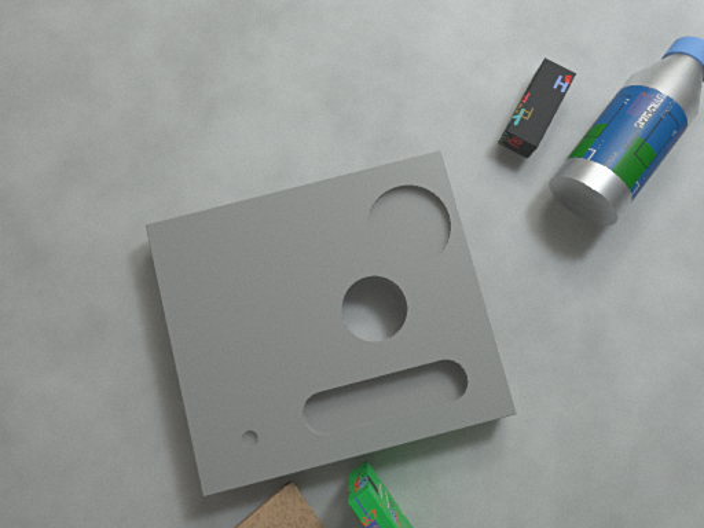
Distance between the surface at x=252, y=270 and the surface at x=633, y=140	242 mm
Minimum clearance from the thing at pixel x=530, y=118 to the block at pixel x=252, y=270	44 mm
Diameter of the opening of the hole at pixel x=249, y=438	10 mm
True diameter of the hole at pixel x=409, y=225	52 mm
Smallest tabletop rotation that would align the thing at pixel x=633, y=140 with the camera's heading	43 degrees
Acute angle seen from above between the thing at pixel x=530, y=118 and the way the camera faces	33 degrees
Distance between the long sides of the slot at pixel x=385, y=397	26 mm
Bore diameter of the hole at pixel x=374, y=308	40 mm
